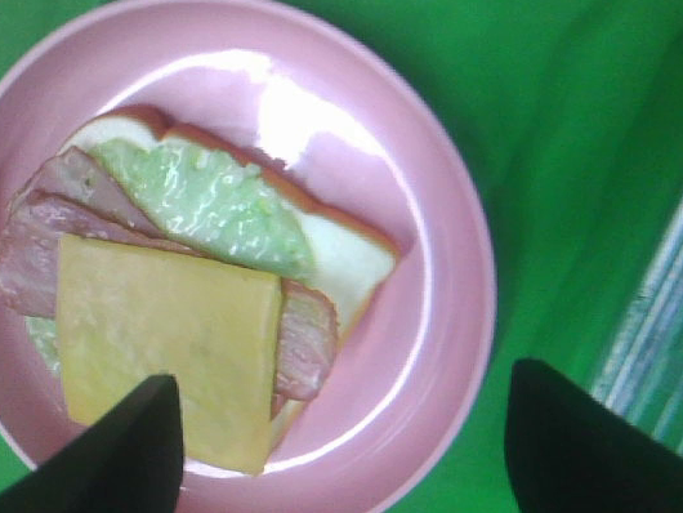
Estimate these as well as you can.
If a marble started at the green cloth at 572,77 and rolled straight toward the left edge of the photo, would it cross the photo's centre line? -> yes
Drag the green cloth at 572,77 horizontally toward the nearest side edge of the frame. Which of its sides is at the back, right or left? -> left
